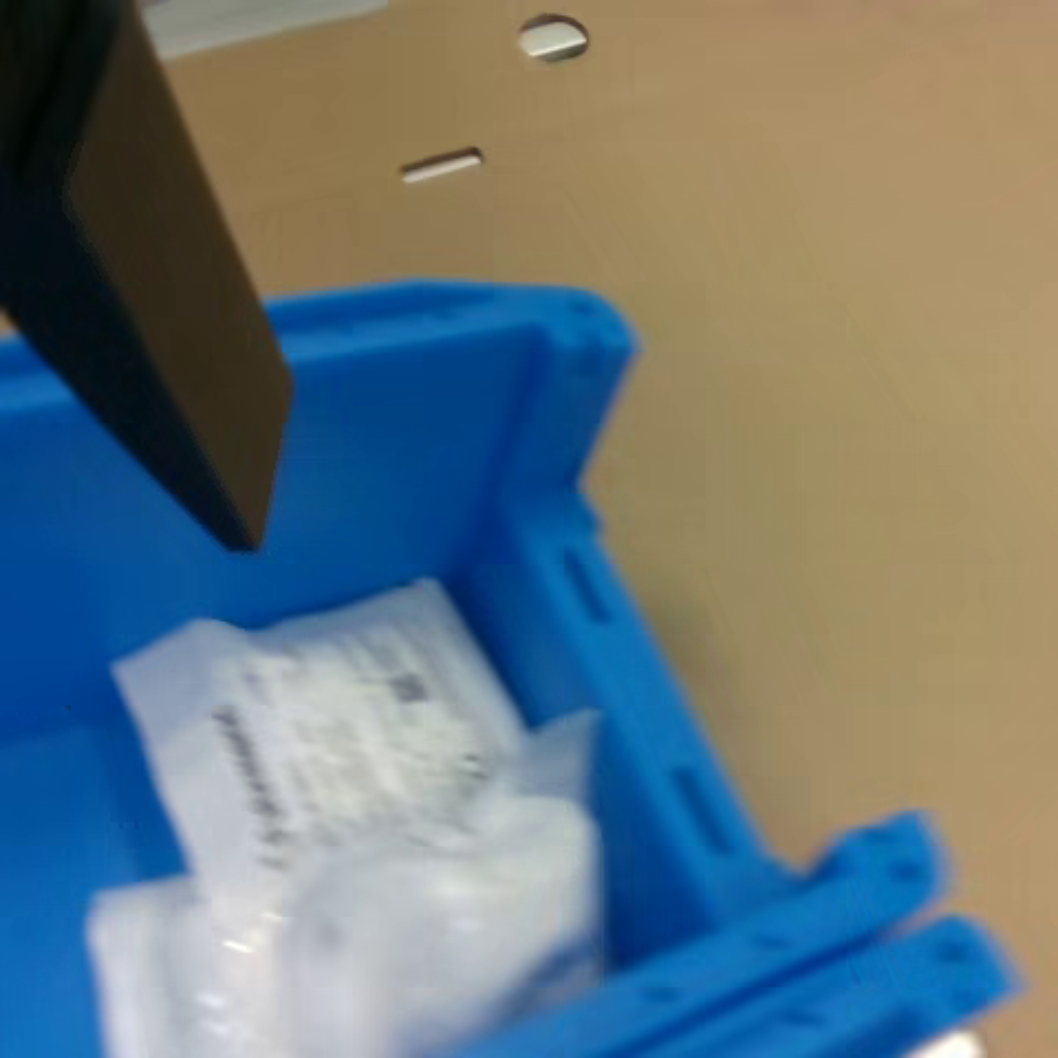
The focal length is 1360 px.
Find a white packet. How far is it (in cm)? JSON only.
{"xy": [311, 732], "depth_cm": 30.9}
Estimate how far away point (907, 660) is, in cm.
37.4
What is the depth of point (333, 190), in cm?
43.9
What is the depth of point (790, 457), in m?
0.405
